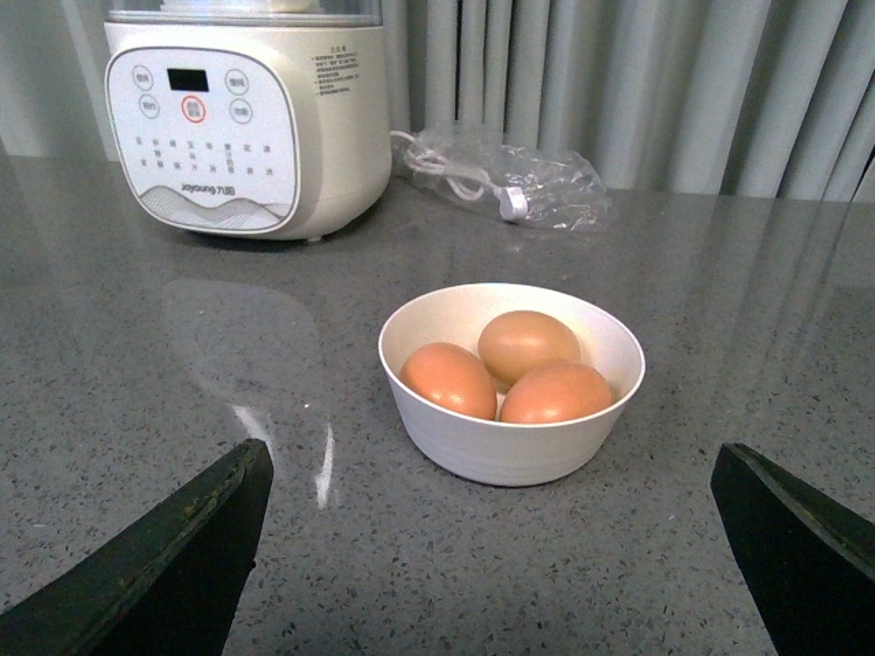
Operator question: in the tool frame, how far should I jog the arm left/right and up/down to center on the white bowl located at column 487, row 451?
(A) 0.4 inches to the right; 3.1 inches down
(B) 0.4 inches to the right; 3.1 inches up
(A)

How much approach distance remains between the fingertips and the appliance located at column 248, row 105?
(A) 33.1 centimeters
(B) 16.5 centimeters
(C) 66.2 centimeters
(A)

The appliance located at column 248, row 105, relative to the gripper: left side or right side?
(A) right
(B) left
(B)

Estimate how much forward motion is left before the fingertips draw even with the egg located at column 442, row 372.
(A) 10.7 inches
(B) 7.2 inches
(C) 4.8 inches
(C)

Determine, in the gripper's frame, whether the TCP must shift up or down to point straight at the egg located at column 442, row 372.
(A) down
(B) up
(A)

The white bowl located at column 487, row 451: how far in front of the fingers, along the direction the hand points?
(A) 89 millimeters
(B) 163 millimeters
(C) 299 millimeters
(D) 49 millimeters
(A)

